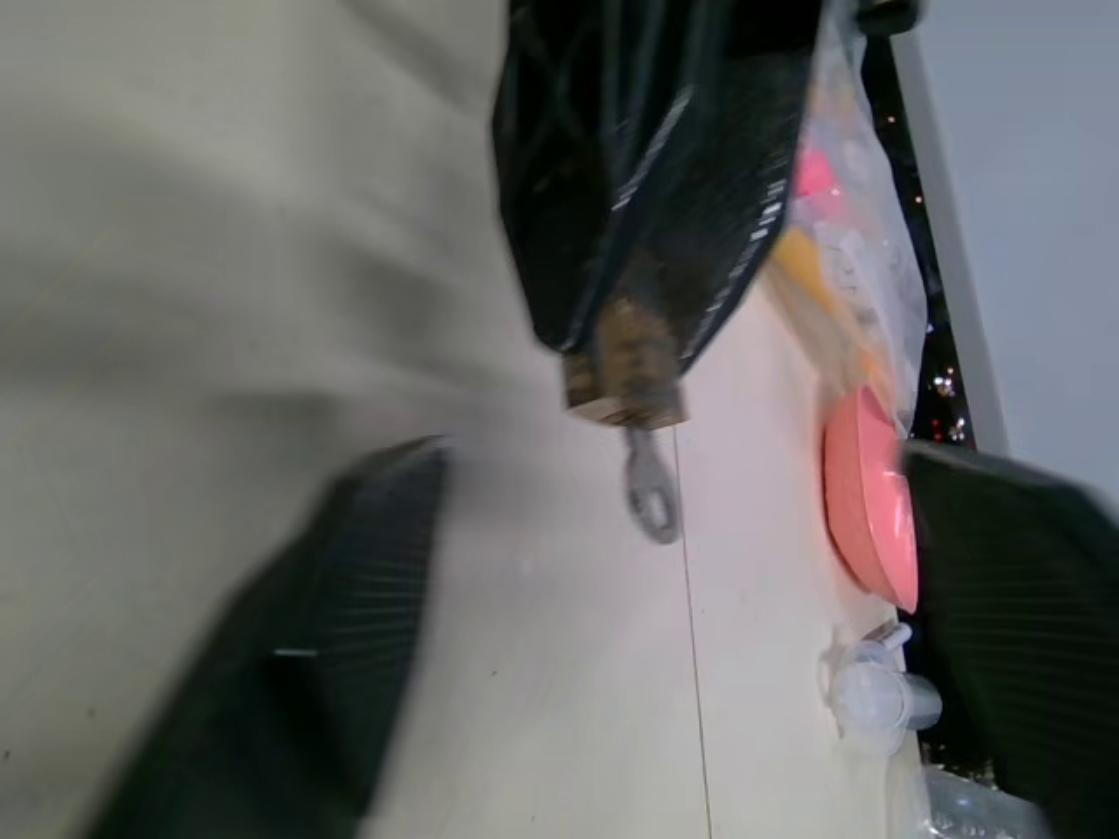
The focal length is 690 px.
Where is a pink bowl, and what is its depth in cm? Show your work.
Pixel: (871, 533)
Edge pixels: (857, 391), (876, 593)
Span in pixels = sqrt((876 - 857)^2 + (593 - 391)^2) = 203 px
Real span ≈ 12.3 cm
Distance = focal length * real span / span in pixels = 690 * 12.3 / 203 = 41.8 cm
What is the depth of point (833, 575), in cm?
43.3
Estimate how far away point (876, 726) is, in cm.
36.2
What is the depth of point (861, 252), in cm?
41.2
